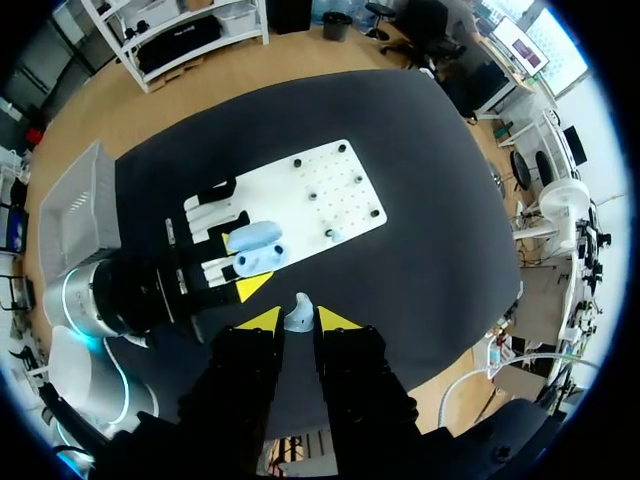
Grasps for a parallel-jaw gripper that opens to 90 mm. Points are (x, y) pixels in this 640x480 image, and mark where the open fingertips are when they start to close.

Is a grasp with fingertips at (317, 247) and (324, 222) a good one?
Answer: No

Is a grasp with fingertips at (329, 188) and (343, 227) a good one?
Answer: No

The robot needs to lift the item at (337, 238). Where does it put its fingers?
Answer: [[322, 242], [340, 229]]

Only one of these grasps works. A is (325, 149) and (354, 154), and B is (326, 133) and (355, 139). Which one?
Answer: A

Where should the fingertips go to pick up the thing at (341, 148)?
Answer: [[339, 135], [342, 157]]

